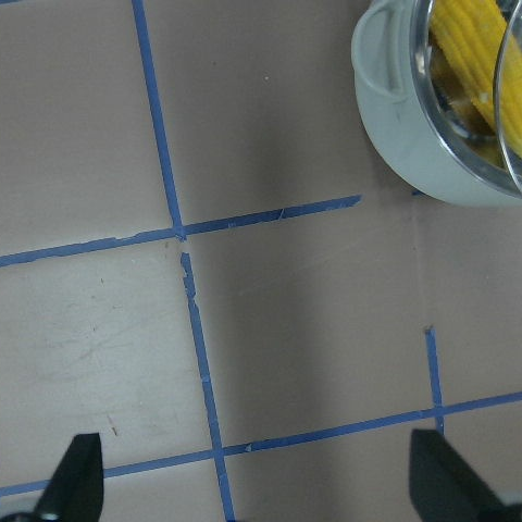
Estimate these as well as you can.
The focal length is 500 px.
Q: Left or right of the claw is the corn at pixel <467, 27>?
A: Confirmed: right.
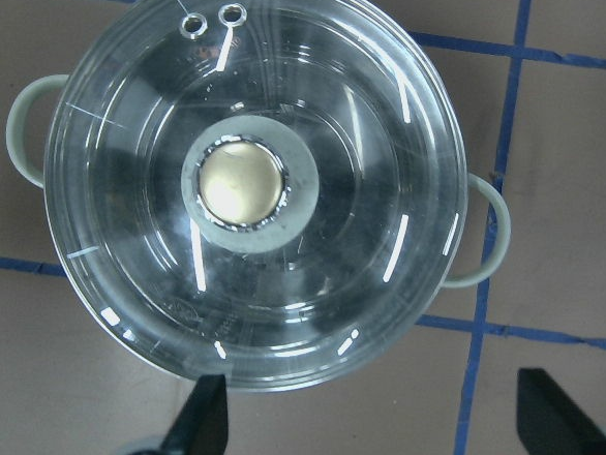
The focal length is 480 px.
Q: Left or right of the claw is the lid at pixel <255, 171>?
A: Confirmed: left.
